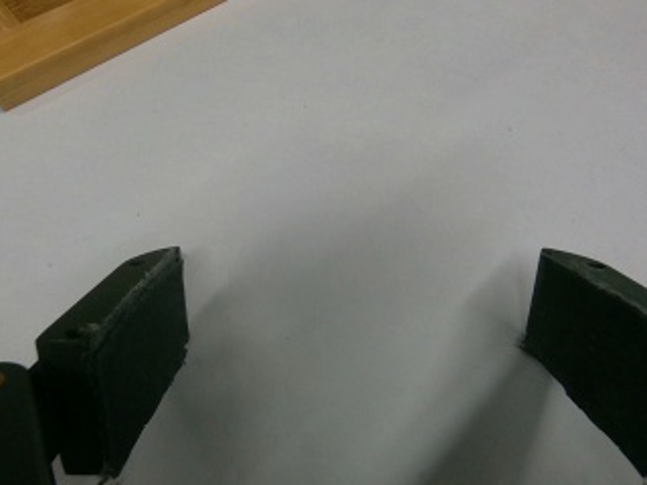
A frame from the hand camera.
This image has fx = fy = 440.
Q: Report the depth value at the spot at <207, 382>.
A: ~9.9 cm
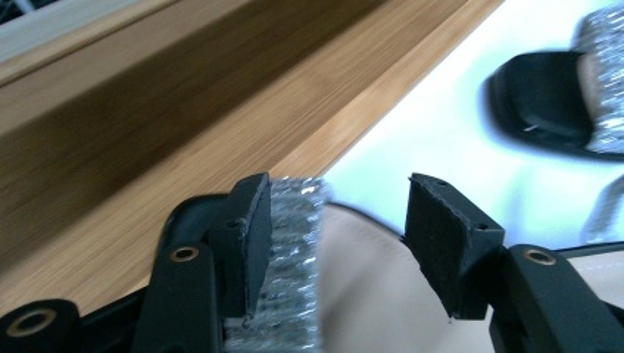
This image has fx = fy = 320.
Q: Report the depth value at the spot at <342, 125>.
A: ~19.3 cm
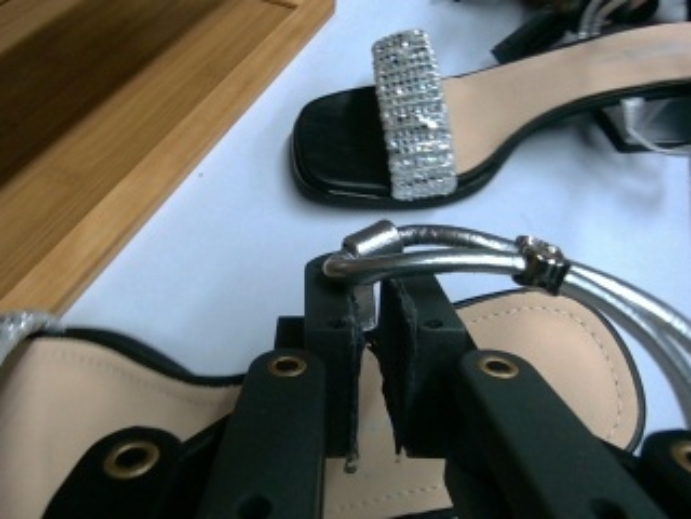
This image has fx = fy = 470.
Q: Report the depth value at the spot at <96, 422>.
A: ~12.7 cm
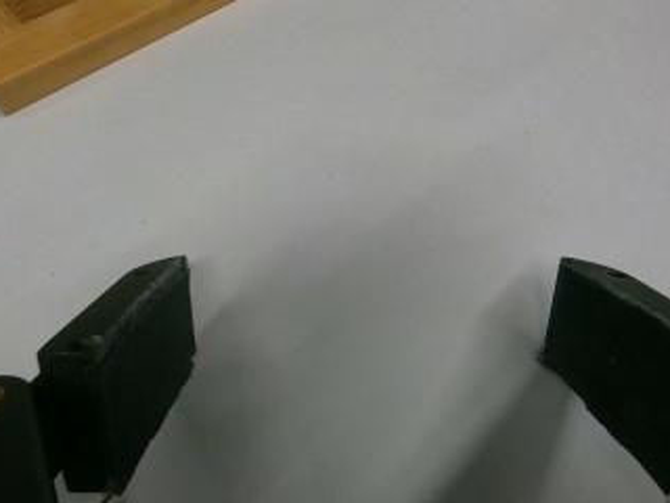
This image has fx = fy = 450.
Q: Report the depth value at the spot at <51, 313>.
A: ~10.6 cm
